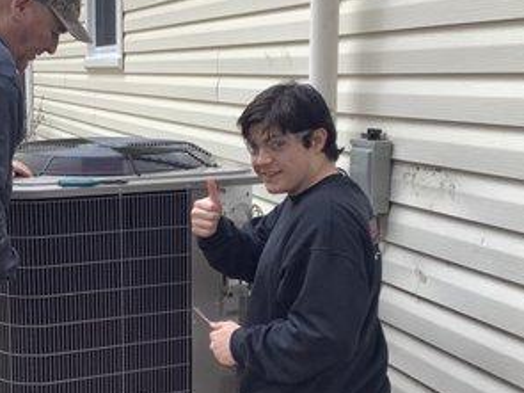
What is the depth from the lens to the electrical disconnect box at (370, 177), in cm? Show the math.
Opposite edges: (379, 129), (377, 217)
Actual size across the line of sight ≈ 32.2 cm
Apparent size = sqrt((379 - 377)^2 + (217 - 129)^2) = 88 px
Focal length ≈ 800 px
Distance = focal length * actual size / apparent size = 800 * 32.2 / 88 = 292.7 cm
